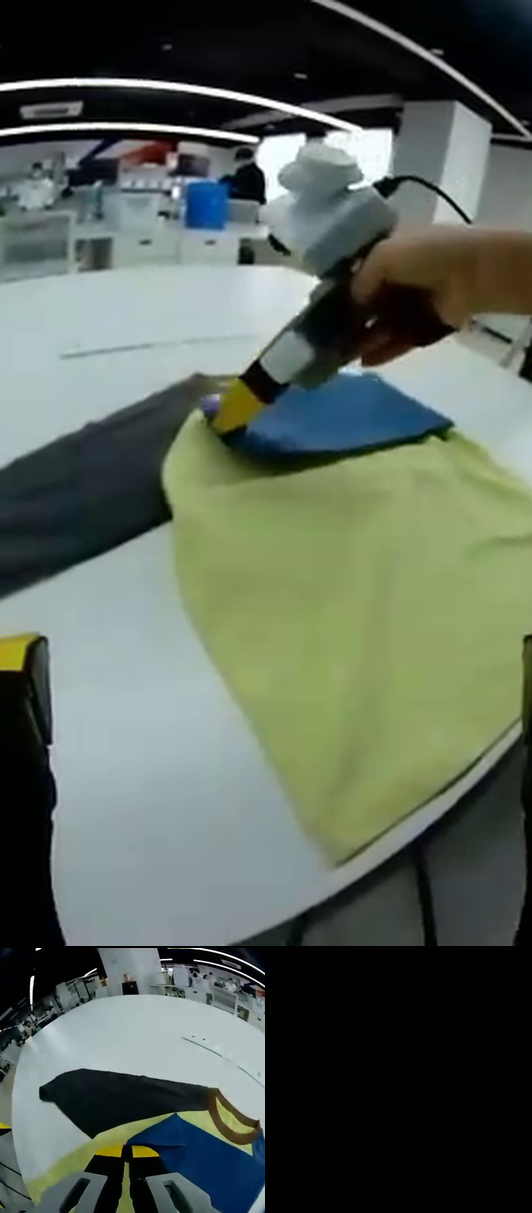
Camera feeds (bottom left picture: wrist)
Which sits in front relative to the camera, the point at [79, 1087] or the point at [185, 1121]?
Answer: the point at [185, 1121]
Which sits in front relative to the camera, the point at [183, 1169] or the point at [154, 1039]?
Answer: the point at [183, 1169]
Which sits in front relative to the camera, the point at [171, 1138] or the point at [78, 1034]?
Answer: the point at [171, 1138]
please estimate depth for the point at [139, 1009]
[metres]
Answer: approx. 0.548 meters
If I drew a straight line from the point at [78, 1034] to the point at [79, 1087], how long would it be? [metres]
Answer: approx. 0.351 meters
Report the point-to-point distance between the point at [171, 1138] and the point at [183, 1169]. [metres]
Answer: approx. 0.049 meters
